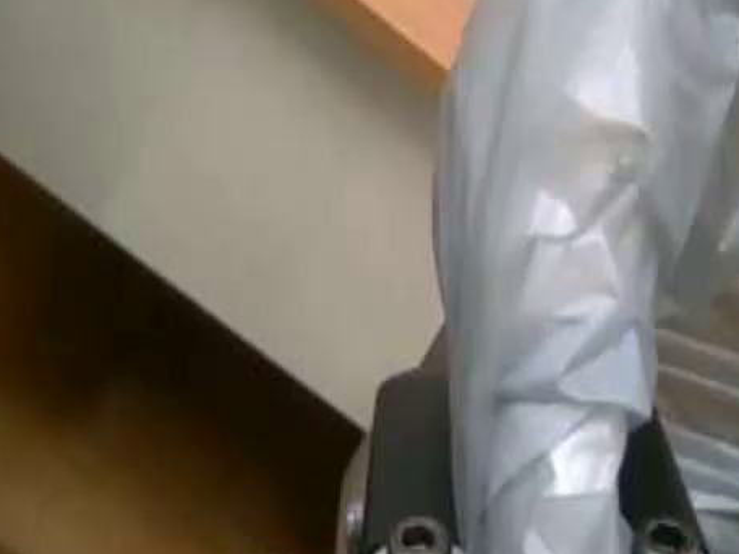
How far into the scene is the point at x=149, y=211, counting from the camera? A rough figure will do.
About 440 mm
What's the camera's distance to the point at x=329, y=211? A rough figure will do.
About 410 mm
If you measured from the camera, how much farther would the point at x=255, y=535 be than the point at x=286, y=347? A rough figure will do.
About 221 mm
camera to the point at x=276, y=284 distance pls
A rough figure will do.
About 432 mm
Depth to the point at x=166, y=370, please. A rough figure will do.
About 739 mm
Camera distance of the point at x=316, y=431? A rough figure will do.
About 772 mm
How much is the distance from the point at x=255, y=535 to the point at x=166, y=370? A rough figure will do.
About 153 mm
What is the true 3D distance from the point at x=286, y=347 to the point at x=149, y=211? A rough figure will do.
About 91 mm
